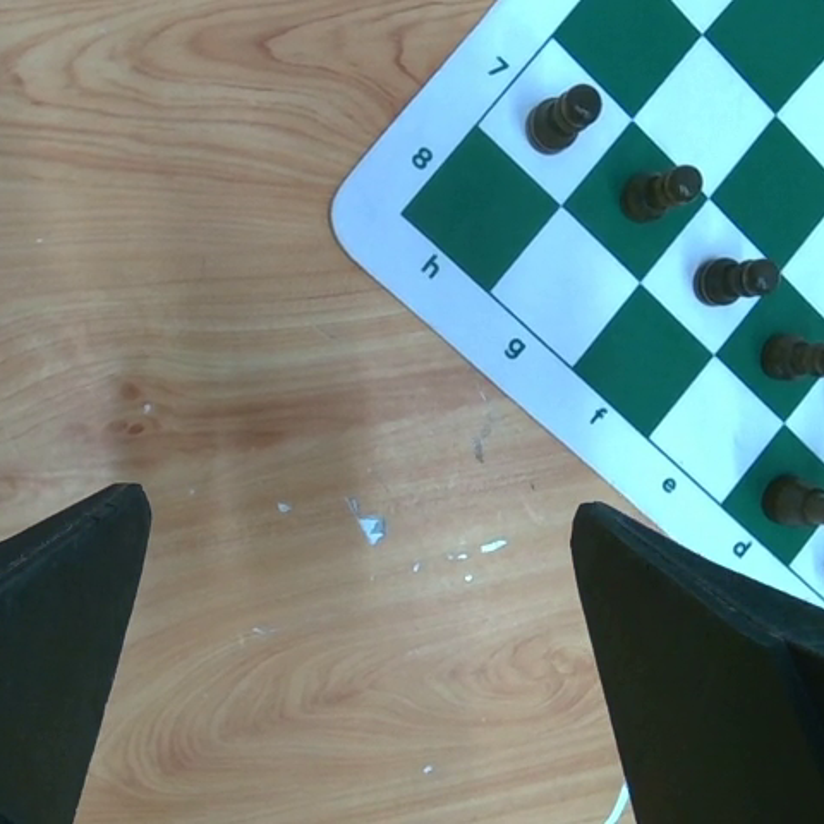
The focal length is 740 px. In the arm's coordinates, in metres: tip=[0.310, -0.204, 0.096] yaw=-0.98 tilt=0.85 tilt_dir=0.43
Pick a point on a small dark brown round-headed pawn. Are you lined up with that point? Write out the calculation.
Small dark brown round-headed pawn: pixel (793, 359)
Where the gripper would land, going straight down: (310, 467)
Error right in the image ≈ 0.160 m
Error up in the image ≈ 0.039 m
Image right, in the arm's axes = (cos(yaw), sin(yaw)) = (cos(-0.98), sin(-0.98)) = (0.557, -0.830)
Image up, in the arm's axes = (-sin(yaw), cos(yaw)) = (0.830, 0.557)
Move = error right * image right + error up * image up = 0.160 * (0.557, -0.830) + 0.039 * (0.830, 0.557) = (0.121, -0.111) m
Target = tip + move = (0.310, -0.204) + (0.121, -0.111) = (0.431, -0.315) m
Length of the move = sqrt(0.121^2 + (-0.111)^2) = 0.164 m
Lined up (within 0.02 m)? 0.164 >= 0.02, so no
